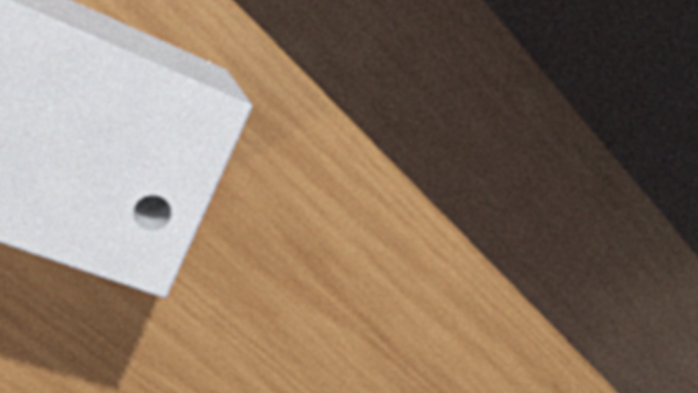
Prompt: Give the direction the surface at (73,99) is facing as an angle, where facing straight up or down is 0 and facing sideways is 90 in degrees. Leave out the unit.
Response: 0

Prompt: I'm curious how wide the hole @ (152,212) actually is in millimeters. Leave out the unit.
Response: 9

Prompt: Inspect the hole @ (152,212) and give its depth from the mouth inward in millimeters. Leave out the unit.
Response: 16

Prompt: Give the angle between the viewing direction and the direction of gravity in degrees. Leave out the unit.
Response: 20

